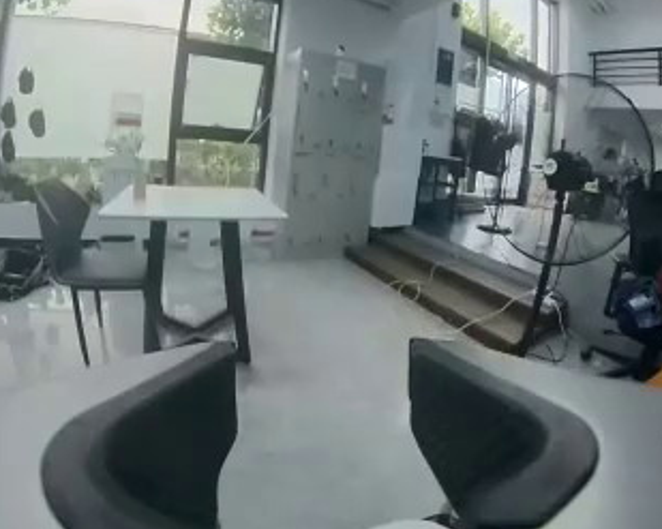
(1) Let me know the depth of the spot at pixel 125,3. Give it in cm. Digits only.
Solution: 214
(2) Quick one: depth of the spot at pixel 52,99? Give it in cm. Digits only.
Solution: 222
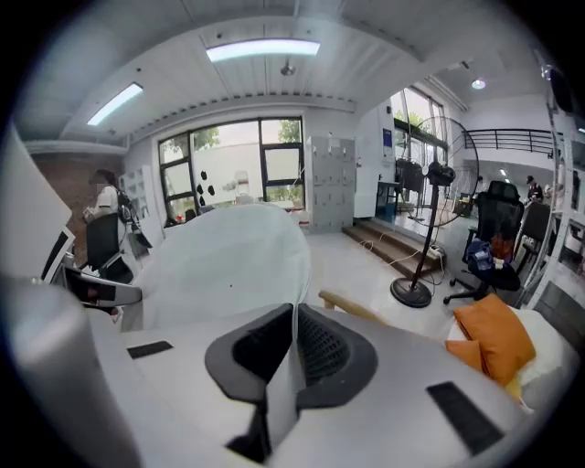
(3) Let me know the depth of the spot at pixel 420,288. Give it in cm. Digits only.
Solution: 112
(4) Quick one: depth of the spot at pixel 305,174? Give it in cm. Digits only.
Solution: 320
